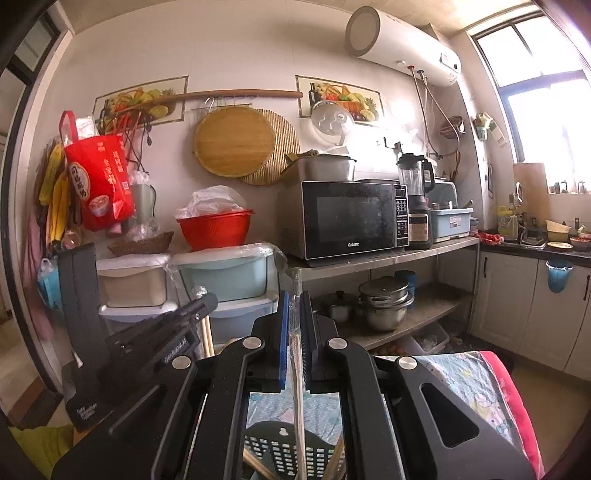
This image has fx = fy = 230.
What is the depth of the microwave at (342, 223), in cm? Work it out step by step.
Physical size ~ 25.5 cm
Opposite edges: (341, 182), (344, 255)
Apparent size = sqrt((344 - 341)**2 + (255 - 182)**2) = 73 px
Depth = focal length * physical size / apparent size = 230 * 25.5 / 73 = 80.3 cm
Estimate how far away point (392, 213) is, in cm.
84.0
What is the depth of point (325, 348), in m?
0.074
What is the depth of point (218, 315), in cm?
67.6
